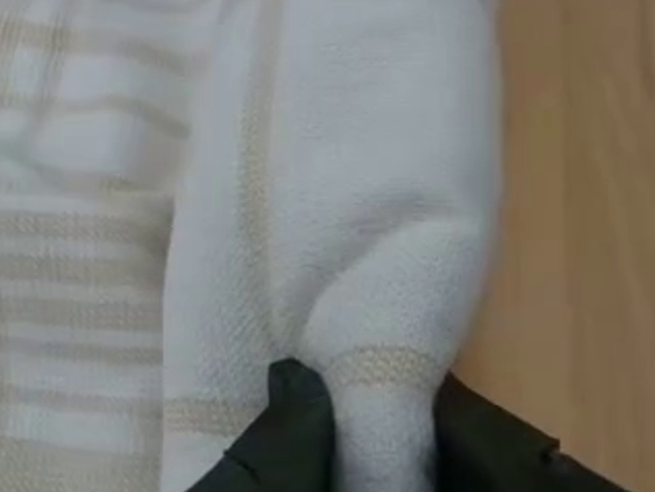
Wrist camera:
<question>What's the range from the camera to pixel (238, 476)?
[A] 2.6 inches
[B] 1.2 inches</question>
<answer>[A]</answer>
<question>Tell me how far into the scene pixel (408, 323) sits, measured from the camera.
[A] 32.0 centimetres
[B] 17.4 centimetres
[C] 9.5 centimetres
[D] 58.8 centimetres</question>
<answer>[C]</answer>
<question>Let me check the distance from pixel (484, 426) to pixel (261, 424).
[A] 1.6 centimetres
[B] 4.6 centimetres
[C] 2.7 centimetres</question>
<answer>[C]</answer>
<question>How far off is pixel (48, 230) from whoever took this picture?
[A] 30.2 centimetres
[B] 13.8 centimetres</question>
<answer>[B]</answer>
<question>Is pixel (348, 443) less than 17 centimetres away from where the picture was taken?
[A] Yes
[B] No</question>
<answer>[A]</answer>
